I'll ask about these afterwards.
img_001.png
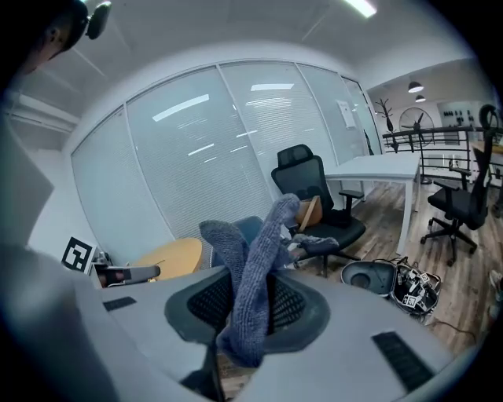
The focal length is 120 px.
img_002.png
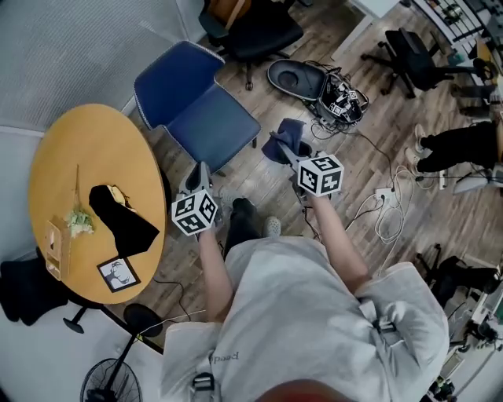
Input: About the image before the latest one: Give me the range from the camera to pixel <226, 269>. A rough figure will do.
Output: Approximately 4 inches.
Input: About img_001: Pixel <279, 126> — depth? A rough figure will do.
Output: Approximately 42 inches.
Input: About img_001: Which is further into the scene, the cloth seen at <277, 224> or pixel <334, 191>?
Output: Pixel <334, 191>.
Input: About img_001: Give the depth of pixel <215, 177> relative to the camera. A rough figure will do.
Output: Approximately 40 inches.
